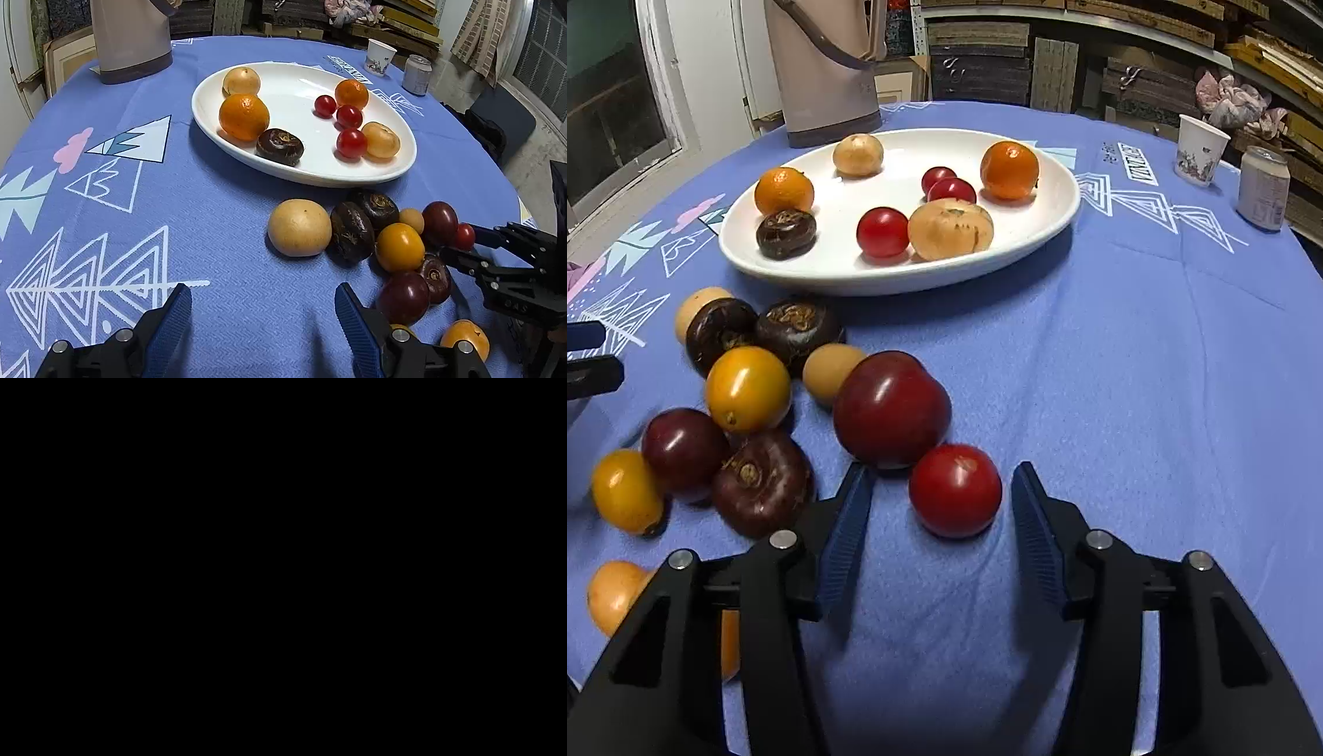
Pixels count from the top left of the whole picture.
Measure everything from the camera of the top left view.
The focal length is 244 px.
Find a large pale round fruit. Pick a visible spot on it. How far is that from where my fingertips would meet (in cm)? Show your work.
Where the fingertips would meet: pixel (263, 286), depth ≈ 13.1 cm
Large pale round fruit: pixel (299, 227), depth ≈ 15.4 cm
Forward = object depth − fingertip depth = 15.4 − 13.1 = 2.3 cm
Right of the fingertips ≈ 2.3 cm
Down from the fingertips ≈ -3.2 cm
Distance = √(forward² + right² + down²) = √(2.3² + 2.3² + (-3.2)²) = 4.6 cm
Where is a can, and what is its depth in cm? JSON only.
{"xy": [417, 76], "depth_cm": 39.3}
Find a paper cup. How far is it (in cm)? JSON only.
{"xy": [379, 56], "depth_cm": 42.0}
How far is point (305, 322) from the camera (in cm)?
14.6
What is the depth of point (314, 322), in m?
0.146
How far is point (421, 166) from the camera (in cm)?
26.2
